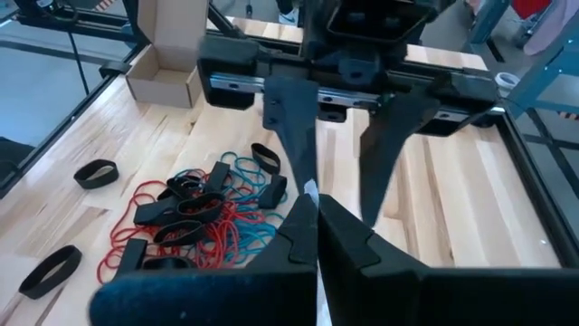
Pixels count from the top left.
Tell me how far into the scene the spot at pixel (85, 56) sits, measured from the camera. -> 191.3 cm
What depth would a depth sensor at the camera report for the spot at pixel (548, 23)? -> 219.3 cm
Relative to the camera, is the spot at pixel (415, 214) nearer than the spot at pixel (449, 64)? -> Yes
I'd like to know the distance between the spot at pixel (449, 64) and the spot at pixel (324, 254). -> 71.0 cm
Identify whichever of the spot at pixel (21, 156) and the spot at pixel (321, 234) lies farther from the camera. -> The spot at pixel (21, 156)
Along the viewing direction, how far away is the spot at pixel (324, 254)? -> 8.6 cm
